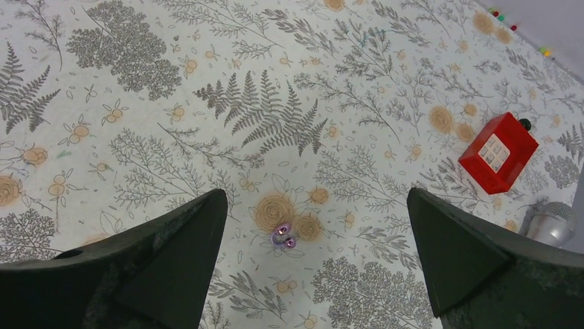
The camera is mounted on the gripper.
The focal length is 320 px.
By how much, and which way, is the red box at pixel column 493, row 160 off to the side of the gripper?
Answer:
right 9.8 inches
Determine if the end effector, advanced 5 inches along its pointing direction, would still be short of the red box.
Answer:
yep
